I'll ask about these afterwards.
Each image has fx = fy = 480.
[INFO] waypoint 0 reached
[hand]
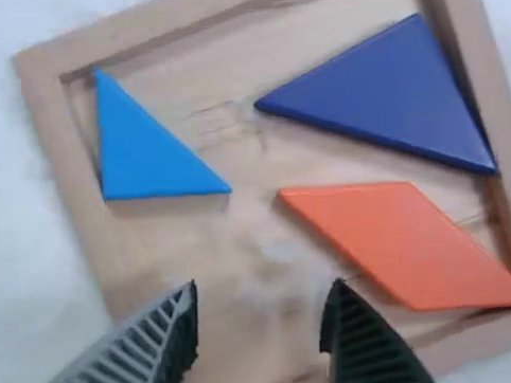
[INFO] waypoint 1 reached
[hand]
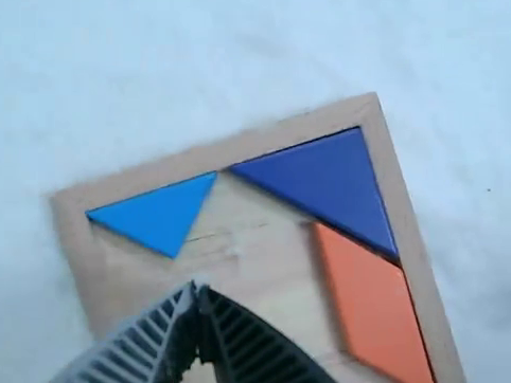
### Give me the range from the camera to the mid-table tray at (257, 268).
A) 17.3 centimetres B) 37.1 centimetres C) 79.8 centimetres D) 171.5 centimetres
A

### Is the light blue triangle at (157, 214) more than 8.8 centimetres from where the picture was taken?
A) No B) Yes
B

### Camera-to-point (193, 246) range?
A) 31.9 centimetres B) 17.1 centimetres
B

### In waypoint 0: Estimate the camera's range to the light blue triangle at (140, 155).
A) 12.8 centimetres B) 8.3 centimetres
A

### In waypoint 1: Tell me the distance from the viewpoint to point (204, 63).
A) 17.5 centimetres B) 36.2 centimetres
A

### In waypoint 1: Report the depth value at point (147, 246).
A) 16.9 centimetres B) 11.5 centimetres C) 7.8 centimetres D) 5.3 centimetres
A

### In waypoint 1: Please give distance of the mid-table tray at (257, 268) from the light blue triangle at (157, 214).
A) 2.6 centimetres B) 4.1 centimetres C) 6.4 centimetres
B

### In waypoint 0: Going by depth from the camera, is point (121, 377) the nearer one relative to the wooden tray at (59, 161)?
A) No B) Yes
B

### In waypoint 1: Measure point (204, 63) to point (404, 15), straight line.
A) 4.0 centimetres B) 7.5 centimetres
B

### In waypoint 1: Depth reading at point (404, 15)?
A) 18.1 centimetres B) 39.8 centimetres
A

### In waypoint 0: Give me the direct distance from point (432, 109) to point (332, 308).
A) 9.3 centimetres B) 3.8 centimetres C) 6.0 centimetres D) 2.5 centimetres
C

